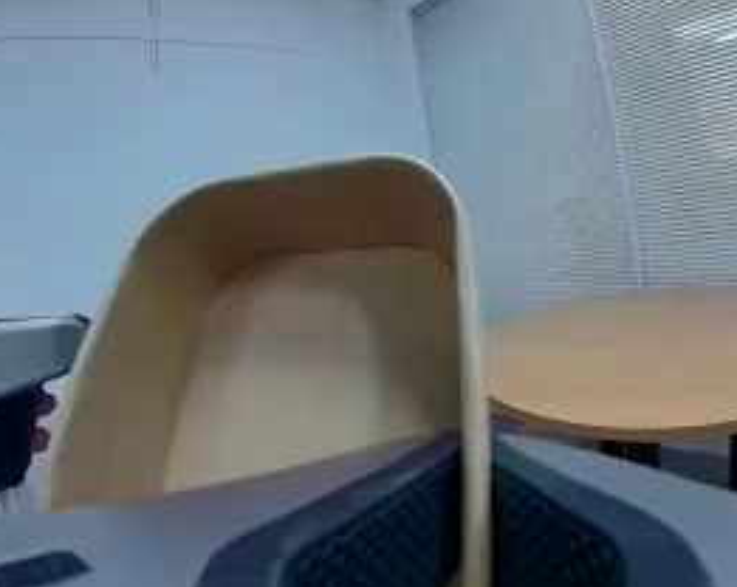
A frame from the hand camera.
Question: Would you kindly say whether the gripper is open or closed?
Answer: Closed on a thin edge.

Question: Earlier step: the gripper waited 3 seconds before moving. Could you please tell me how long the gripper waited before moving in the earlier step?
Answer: 3 seconds.

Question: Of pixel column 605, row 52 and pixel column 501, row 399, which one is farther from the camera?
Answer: Pixel column 605, row 52.

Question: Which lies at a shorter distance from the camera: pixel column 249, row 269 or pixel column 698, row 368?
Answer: Pixel column 249, row 269.

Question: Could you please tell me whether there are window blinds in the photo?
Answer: Yes, there are.

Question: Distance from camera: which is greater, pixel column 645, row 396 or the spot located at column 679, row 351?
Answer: The spot located at column 679, row 351.

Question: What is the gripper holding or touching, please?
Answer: A beige, open container.

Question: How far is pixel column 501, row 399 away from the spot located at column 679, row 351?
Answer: 40.0 cm.

